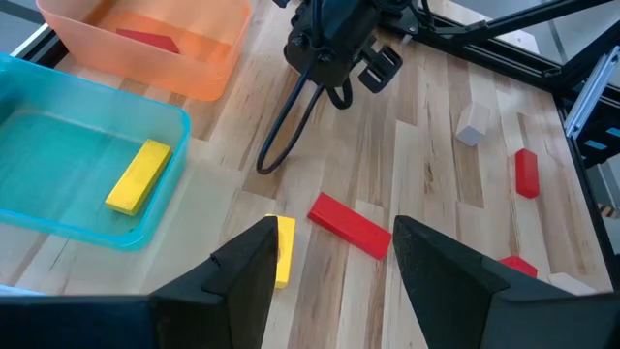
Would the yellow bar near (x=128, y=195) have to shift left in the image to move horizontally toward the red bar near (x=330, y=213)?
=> no
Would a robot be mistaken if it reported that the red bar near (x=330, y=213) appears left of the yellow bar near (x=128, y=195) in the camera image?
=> yes
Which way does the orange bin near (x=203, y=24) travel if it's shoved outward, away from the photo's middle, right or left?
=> left
